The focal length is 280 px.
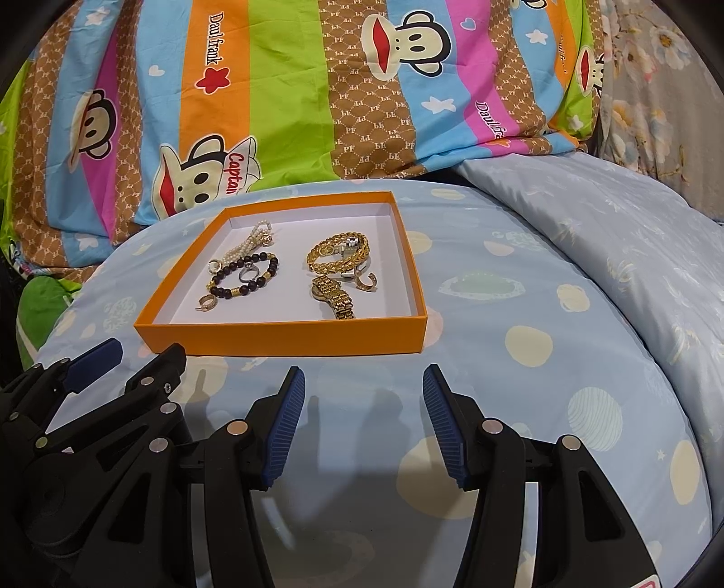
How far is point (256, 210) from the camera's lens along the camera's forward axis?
0.313 metres

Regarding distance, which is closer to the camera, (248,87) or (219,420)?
(219,420)

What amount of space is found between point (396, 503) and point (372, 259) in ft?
0.649

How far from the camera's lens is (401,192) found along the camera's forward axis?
15.08 inches

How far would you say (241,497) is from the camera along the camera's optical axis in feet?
0.162

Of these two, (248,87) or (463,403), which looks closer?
(463,403)

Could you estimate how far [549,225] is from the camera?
0.858 feet

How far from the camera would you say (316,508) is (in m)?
0.104

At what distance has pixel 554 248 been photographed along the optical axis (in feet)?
0.859

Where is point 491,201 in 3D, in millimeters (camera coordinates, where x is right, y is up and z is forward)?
(188, 151, 365)

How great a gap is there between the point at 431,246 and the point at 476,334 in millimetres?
116

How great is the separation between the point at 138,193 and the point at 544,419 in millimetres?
673

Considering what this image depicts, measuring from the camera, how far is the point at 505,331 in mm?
178

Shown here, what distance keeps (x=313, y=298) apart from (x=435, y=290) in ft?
0.313

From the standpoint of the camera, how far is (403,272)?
0.230 m

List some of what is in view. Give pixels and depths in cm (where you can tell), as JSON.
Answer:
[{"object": "gold watch", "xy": [335, 296], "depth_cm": 20.1}, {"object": "orange shallow box", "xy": [280, 336], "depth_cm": 16.0}, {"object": "striped cartoon-monkey quilt", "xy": [294, 90], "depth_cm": 38.4}, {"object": "dark bead bracelet", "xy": [245, 278]}, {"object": "gold chain bracelet", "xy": [337, 255]}, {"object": "pale blue folded duvet", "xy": [611, 235]}]

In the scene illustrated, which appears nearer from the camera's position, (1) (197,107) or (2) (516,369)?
(2) (516,369)

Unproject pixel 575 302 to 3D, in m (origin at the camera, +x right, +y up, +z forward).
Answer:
(0.185, 0.002, 0.194)
